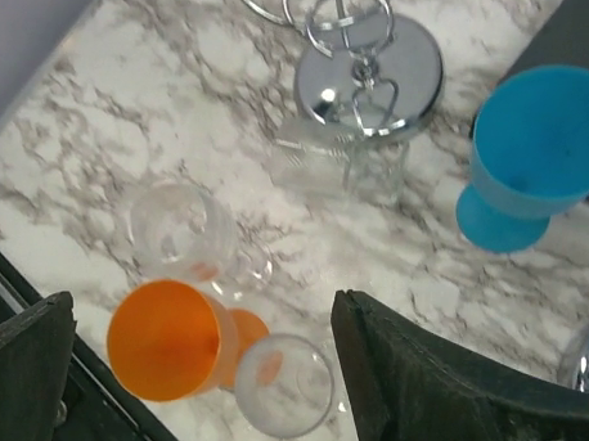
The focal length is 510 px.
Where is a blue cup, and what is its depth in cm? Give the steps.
Position in the image: (554, 126)
Endpoints: (488, 99), (575, 202)
Size in the image = √((575 - 488)² + (202 - 99)²) = 135 px
Actual size ≈ 8.1 cm
Distance = focal length × actual size / size in the image = 510 × 8.1 / 135 = 30.6 cm
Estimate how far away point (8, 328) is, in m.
0.115
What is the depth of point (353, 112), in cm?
48.9
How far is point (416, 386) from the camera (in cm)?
8.9
